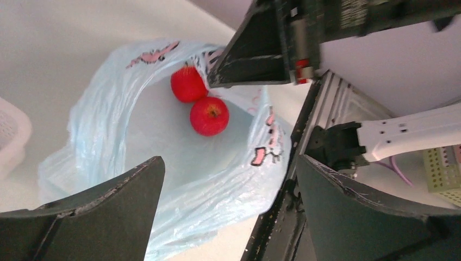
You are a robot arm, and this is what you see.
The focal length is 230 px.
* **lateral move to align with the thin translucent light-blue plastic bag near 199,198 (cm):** left by 2.7
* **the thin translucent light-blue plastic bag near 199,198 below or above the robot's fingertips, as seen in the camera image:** below
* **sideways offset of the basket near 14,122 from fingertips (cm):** left by 28.1
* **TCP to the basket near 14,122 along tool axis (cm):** 12.2
